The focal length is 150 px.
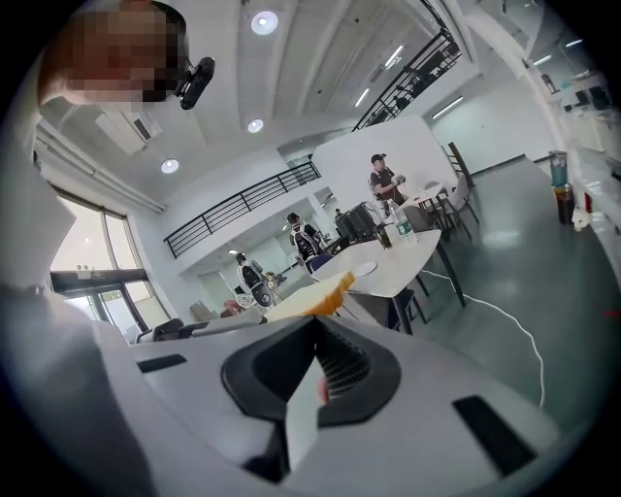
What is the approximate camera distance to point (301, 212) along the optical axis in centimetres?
588.8

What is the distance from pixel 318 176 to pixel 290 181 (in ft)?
3.804

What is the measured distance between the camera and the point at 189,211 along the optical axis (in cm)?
399.6

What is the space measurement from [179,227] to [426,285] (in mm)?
6287

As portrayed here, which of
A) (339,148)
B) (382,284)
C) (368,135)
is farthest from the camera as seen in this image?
(339,148)

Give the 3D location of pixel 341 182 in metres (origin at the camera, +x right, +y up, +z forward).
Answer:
(0.912, 2.124, 4.614)

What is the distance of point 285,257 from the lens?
19.835ft

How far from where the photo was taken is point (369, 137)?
2.989m

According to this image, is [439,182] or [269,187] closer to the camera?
[439,182]

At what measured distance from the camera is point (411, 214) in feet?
5.242

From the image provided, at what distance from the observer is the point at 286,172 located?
5.227m

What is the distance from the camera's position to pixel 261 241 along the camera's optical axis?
5957 mm

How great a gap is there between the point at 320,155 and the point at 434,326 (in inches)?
215.14

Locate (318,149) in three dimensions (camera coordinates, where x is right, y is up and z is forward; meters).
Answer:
(0.176, 3.401, 4.603)

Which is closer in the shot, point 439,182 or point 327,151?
point 439,182

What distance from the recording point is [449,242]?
66.54 inches

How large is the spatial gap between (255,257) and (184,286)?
2.776m
